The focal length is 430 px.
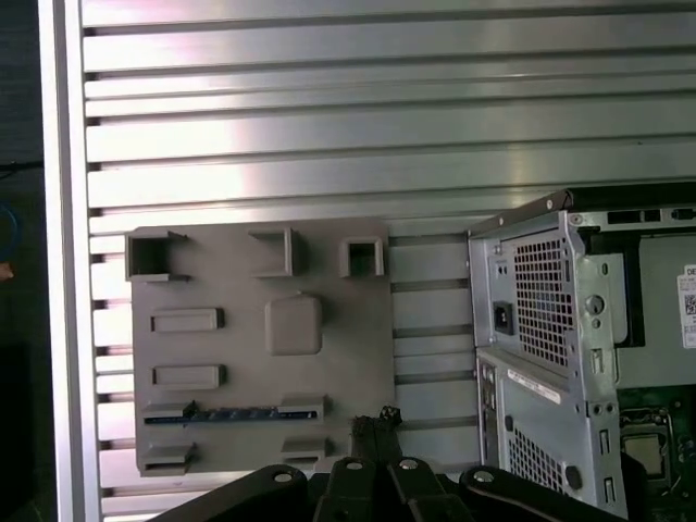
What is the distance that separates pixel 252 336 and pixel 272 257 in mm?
68

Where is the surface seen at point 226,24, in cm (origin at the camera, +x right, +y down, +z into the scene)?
(-10.5, -21.3, 37.5)

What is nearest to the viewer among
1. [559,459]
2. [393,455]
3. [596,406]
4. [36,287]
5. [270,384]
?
[393,455]

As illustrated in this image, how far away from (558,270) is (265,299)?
22.3 cm

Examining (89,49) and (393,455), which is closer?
(393,455)

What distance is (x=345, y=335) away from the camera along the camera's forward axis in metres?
0.364

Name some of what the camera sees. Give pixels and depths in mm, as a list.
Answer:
- grey tray (350,326): 364 mm

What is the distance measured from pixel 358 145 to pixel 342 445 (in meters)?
0.255

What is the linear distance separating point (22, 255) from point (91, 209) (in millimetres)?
1060

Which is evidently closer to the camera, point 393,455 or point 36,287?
point 393,455

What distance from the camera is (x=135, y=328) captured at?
0.359m

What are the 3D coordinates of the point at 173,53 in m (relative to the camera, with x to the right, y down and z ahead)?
(-0.152, -0.187, 0.374)

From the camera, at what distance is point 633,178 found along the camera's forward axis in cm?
37.9

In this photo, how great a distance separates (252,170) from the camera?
0.372 metres

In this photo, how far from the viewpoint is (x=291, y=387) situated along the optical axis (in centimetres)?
36.1

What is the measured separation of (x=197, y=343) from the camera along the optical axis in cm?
36.0

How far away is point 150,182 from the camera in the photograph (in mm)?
370

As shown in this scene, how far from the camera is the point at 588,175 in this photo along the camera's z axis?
37.8 cm
